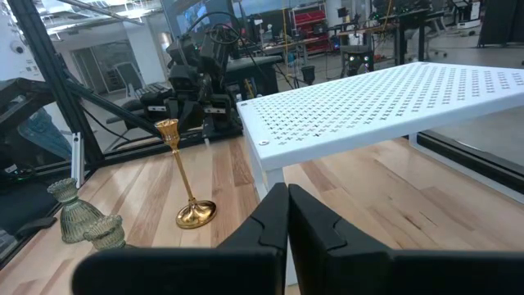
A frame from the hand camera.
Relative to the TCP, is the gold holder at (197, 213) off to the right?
Nope.
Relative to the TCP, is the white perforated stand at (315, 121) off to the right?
Yep.
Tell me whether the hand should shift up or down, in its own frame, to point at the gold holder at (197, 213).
It's down.
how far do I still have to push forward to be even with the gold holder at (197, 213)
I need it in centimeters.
Around 26.0 centimeters forward.
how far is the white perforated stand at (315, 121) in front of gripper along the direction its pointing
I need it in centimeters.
I'd say 16.9 centimeters.
